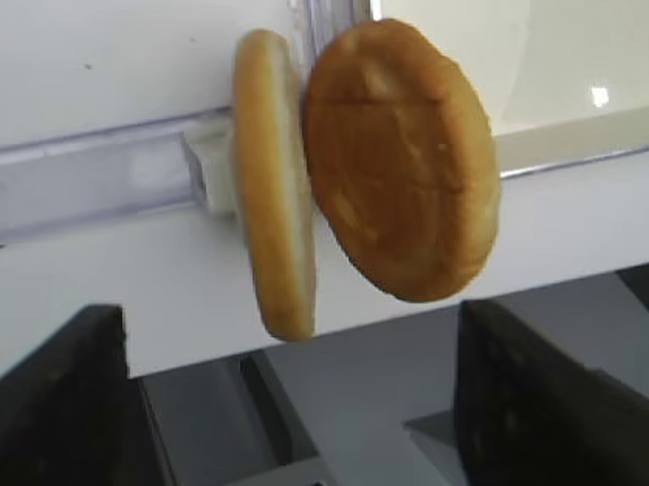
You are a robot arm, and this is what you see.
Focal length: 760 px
So how far is pixel column 101, row 219 from pixel column 535, row 240 (centimetres)? Just the number.
Answer:
17.7
Report the depth value at pixel column 194, row 158. Measure in centimetres. Just the number.
Answer:
24.6
Assess if pixel column 493, row 469 is at a larger distance from the camera than pixel column 299, row 424.
Answer:
no
Note to self: check how much farther pixel column 535, row 240 is from the camera than pixel column 446, row 240. Measure in centimetres. Just the number.
Answer:
11.3
From the camera's point of view, is pixel column 333, row 347 more than 30 centimetres away?
Answer:
yes
Can you tell how far pixel column 101, row 219 is from the camera (centimetres)? Just the number.
Answer:
27.4
